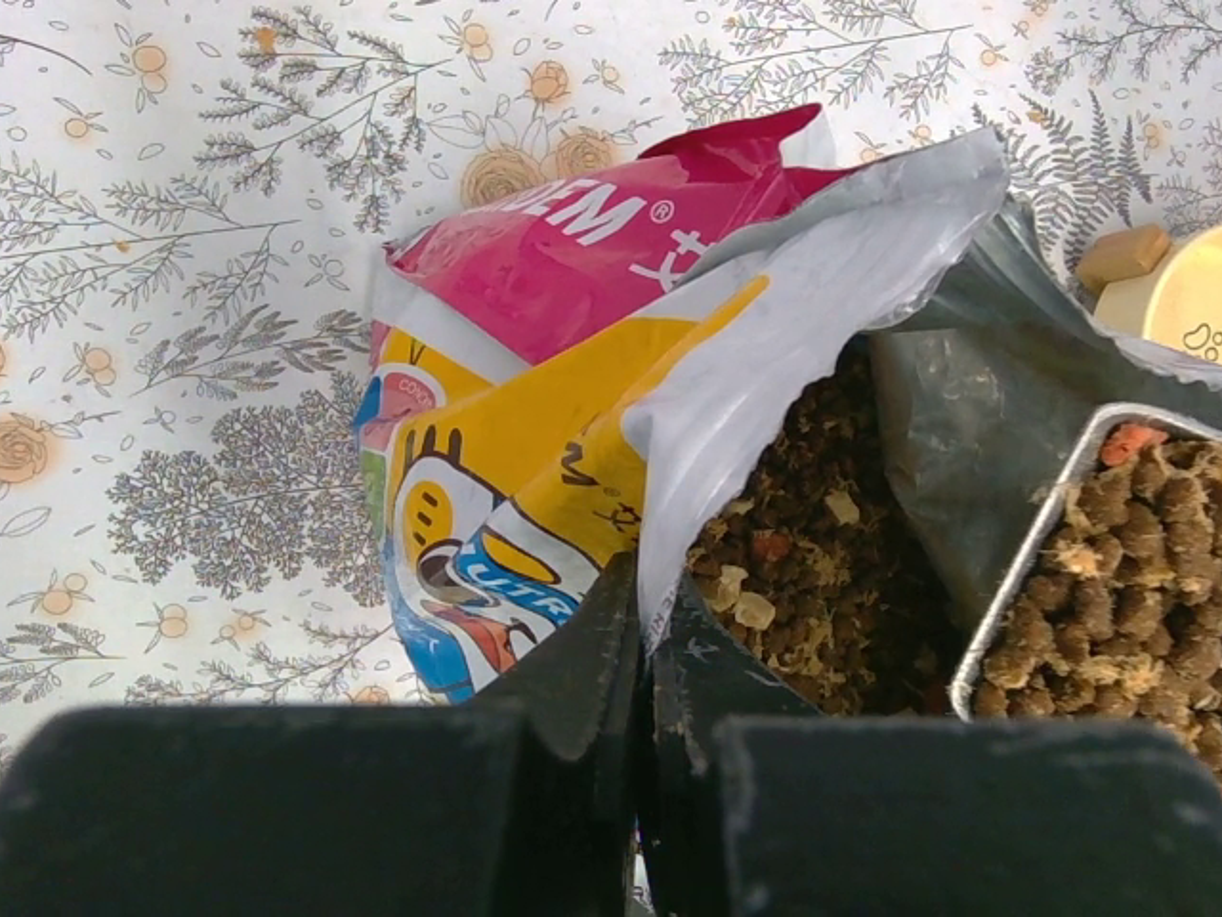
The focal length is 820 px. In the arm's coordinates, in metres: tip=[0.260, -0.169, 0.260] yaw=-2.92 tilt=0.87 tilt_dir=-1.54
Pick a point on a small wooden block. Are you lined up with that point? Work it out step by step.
Small wooden block: at (1123, 256)
Spot straight below the gripper: (536, 491)
Error right in the image ≈ 0.290 m
Error up in the image ≈ 0.119 m
Image right, in the arm's axes = (cos(yaw), sin(yaw)) = (cos(-2.92), sin(-2.92)) = (-0.976, -0.220)
Image up, in the arm's axes = (-sin(yaw), cos(yaw)) = (0.220, -0.976)
Move = error right × image right + error up × image up = 0.290 × (-0.976, -0.220) + 0.119 × (0.220, -0.976) = (-0.257, -0.180) m
New position = tip + move = (0.260, -0.169) + (-0.257, -0.180) = (0.003, -0.349) m
Length of the move = √((-0.257)² + (-0.180)²) = 0.314 m
Lined up (within 0.02 m)? 0.314 ≥ 0.02, so no
